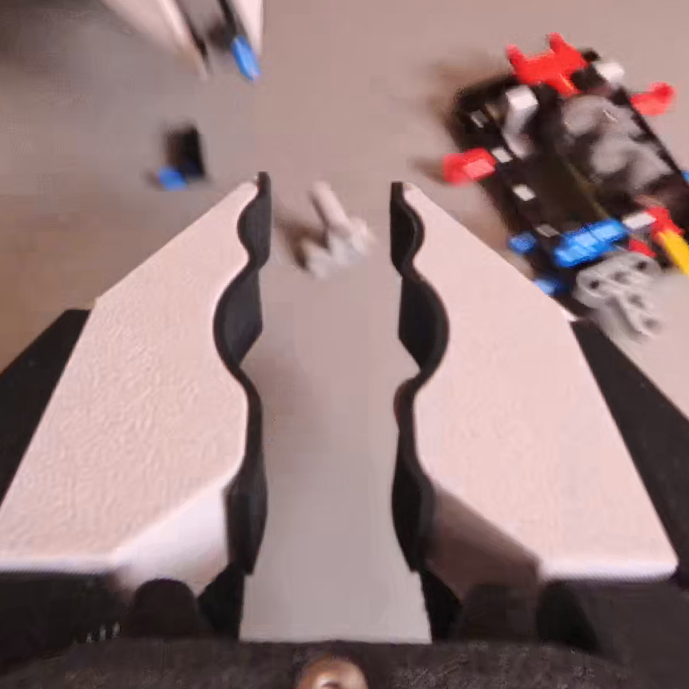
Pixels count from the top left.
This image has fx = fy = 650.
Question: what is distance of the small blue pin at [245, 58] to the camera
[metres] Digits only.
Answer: 0.149

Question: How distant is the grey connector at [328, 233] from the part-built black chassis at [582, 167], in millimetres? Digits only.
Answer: 81

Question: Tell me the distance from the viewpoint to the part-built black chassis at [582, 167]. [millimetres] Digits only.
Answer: 193

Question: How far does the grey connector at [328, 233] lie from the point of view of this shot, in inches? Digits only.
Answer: 7.6

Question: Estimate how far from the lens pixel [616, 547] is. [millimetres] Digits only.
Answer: 68

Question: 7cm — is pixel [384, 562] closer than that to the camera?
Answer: No

